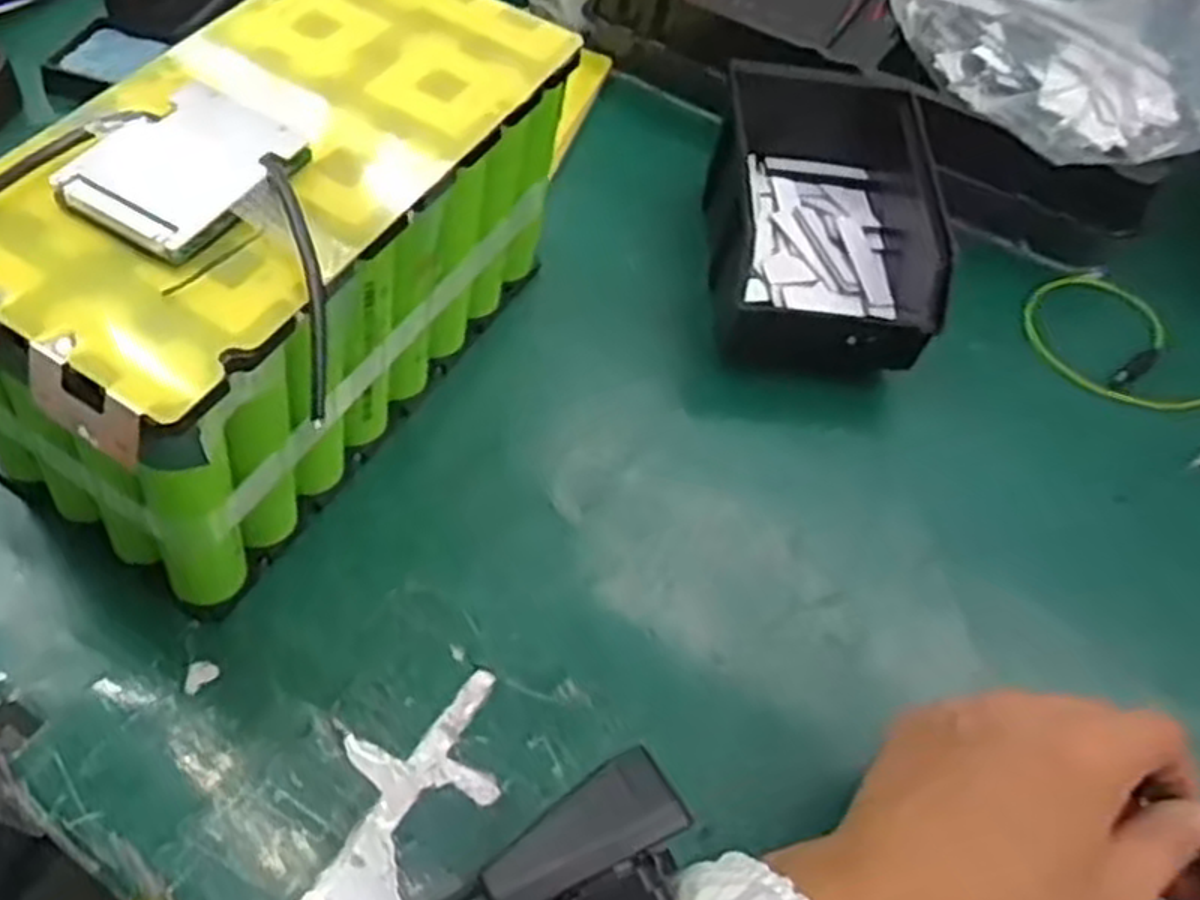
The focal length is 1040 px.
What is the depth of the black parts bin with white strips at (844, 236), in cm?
58.1
